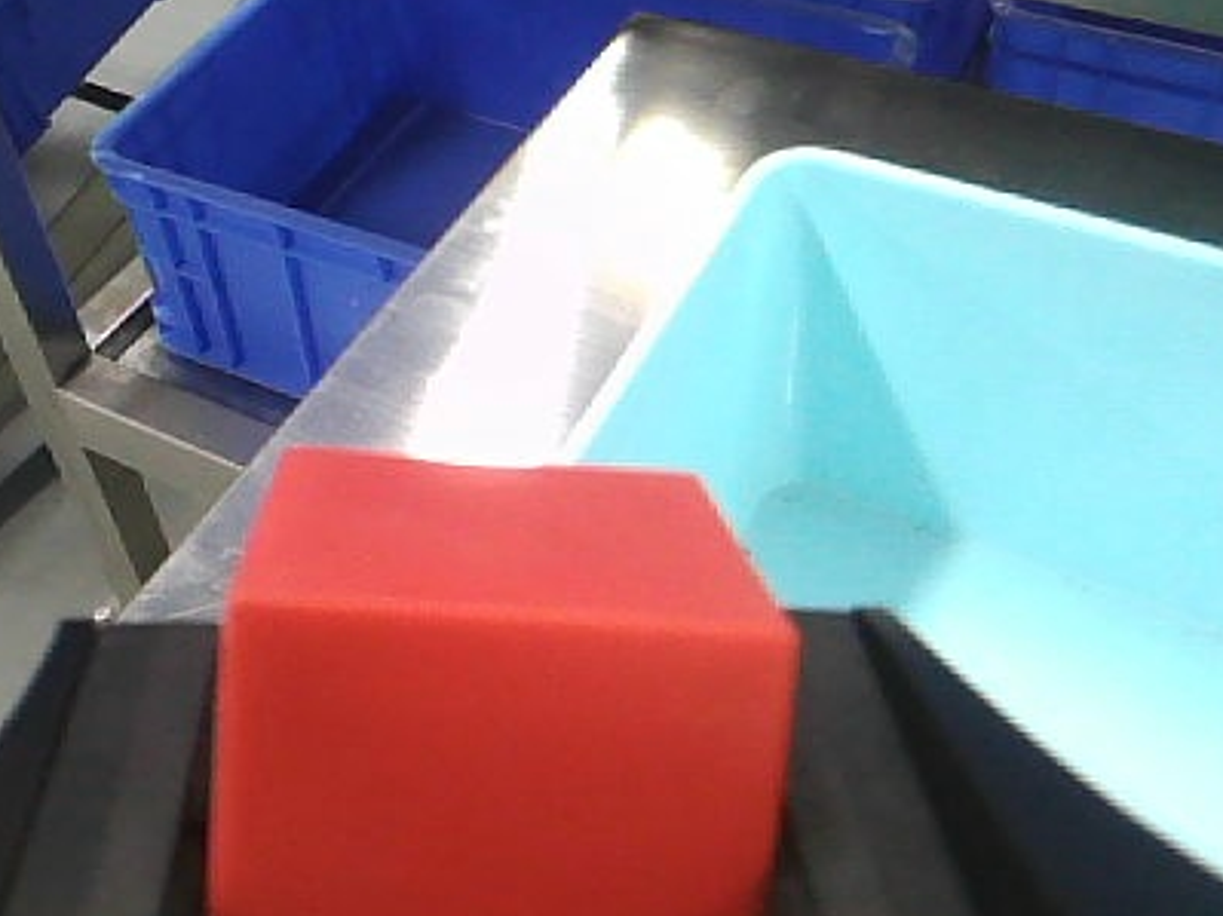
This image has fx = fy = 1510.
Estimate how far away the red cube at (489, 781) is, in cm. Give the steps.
Physical size ≈ 3.4 cm
Edge pixels: (214, 765), (783, 800)
Size in the image = √((783 - 214)² + (800 - 765)²) = 570 px
Depth = focal length · physical size / size in the image = 1510 · 3.4 / 570 = 9.0 cm
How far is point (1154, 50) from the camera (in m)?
0.88
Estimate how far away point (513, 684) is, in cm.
8.8
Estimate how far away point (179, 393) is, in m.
0.98
